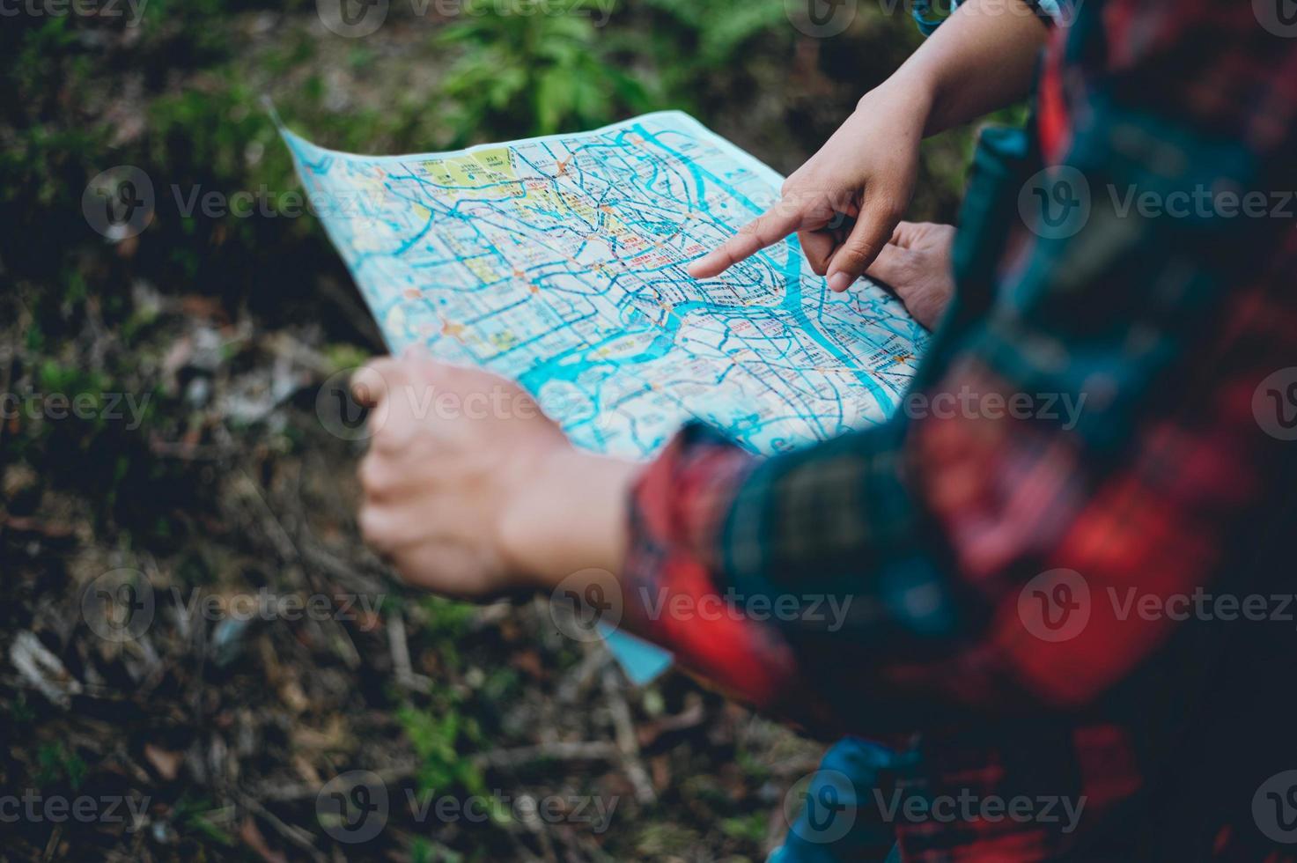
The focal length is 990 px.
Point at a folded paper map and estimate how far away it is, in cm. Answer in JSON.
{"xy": [615, 288], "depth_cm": 56.2}
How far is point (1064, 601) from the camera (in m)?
0.31
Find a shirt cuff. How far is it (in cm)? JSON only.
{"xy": [691, 570], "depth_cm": 36.1}
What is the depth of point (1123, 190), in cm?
29.7
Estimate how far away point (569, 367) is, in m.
0.51
